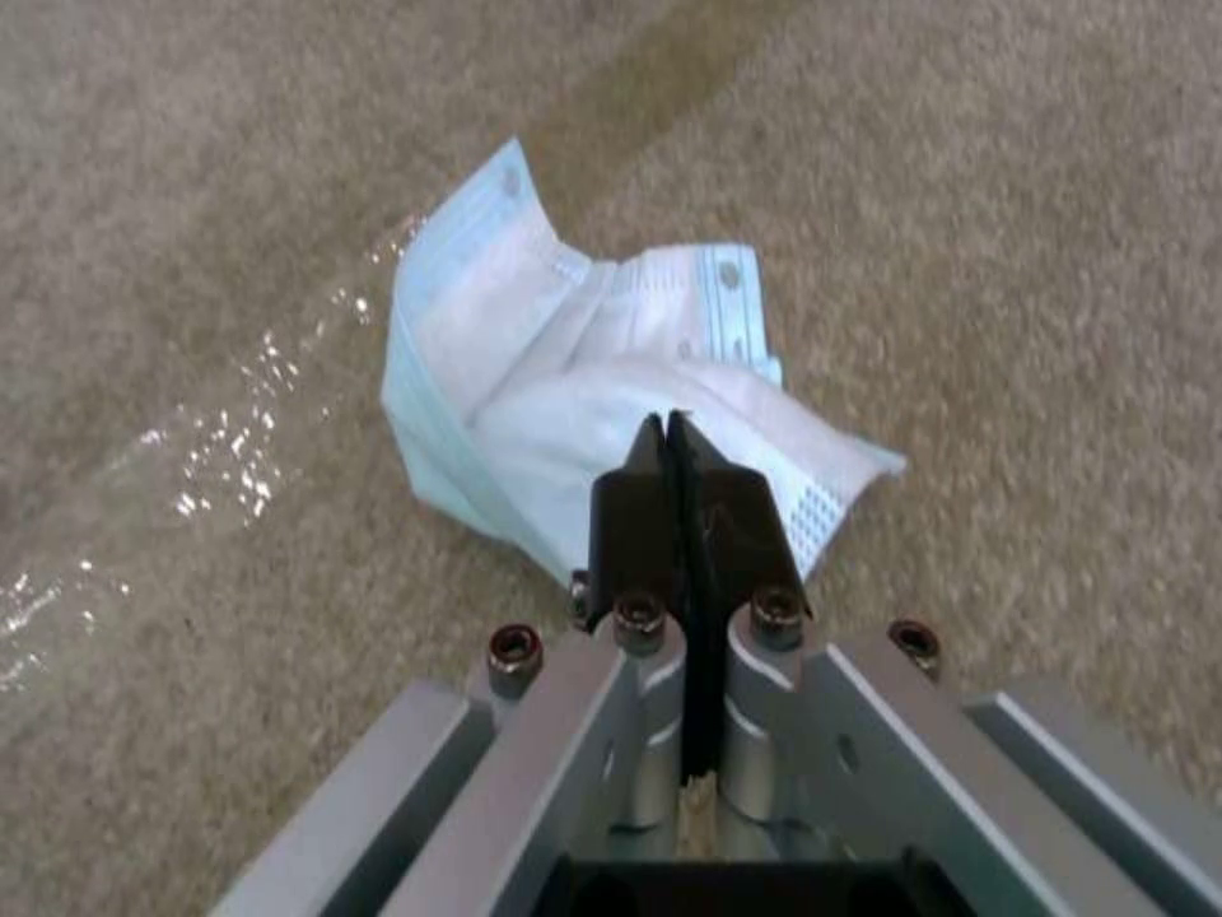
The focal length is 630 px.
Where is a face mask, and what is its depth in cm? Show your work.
Location: (532, 352)
Endpoints: (536, 559), (721, 244)
Size in pixels = sqrt((721 - 536)**2 + (559 - 244)**2) = 365 px
Real size ~ 9.1 cm
Depth = focal length * real size / size in pixels = 630 * 9.1 / 365 = 15.7 cm
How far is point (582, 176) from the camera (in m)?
0.219
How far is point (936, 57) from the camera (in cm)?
24.9
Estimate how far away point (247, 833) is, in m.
0.129
